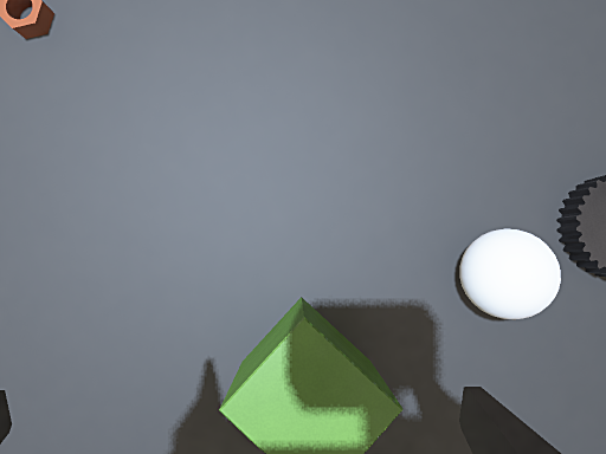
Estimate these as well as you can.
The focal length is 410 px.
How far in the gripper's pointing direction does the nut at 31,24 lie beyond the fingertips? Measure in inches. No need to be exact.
about 6 inches
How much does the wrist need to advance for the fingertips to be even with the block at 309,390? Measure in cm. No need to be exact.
about 5 centimeters
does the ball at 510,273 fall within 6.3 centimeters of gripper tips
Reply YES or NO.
NO
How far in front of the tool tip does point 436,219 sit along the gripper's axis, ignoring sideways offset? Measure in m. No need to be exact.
about 0.13 meters
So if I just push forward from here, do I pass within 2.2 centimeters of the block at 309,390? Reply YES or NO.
NO
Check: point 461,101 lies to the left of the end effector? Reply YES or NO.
NO
